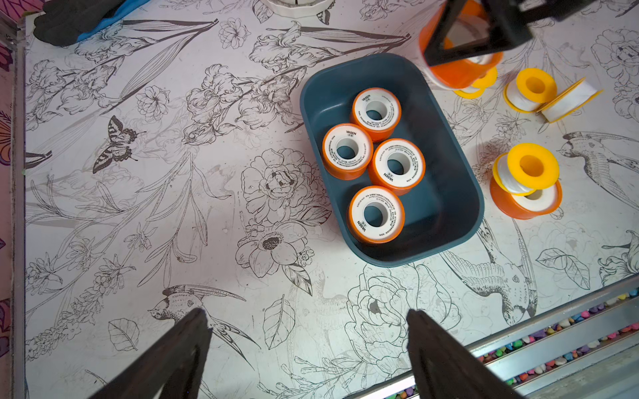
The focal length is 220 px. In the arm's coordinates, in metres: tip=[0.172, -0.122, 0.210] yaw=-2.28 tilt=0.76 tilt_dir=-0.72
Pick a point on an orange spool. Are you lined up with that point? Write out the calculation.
Orange spool: pixel (507, 204)
Where the gripper would land if lowered straight down: (309, 285)
Error right in the picture ≈ 0.265 m
Error up in the picture ≈ 0.095 m
Picture right, in the arm's axes = (cos(yaw), sin(yaw)) = (cos(-2.28), sin(-2.28)) = (-0.651, -0.759)
Picture up, in the arm's axes = (-sin(yaw), cos(yaw)) = (0.759, -0.651)
Move = error right · picture right + error up · picture up = 0.265 · (-0.651, -0.759) + 0.095 · (0.759, -0.651) = (-0.100, -0.263) m
Goal = tip + move = (0.172, -0.122) + (-0.100, -0.263) = (0.072, -0.385) m
Length of the move = √((-0.100)² + (-0.263)²) = 0.281 m
Lined up (within 0.02 m)? 0.281 ≥ 0.02, so no
